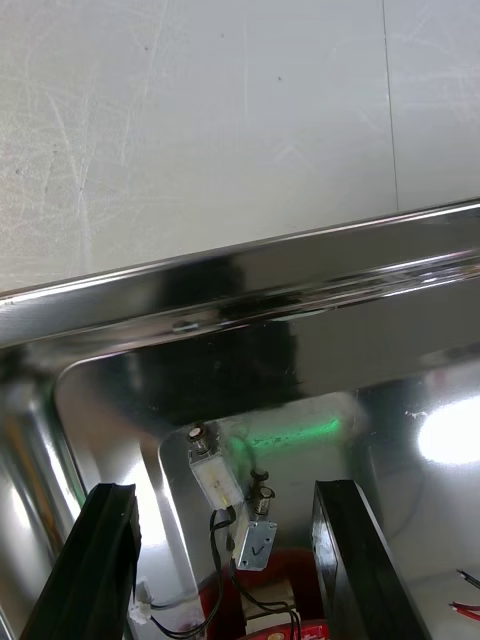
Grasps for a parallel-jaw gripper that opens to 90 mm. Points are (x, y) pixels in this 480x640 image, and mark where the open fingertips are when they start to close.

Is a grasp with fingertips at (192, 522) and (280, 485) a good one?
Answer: No

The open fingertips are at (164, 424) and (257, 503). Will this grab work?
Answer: No

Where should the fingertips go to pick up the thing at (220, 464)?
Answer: [[172, 489], [261, 448]]

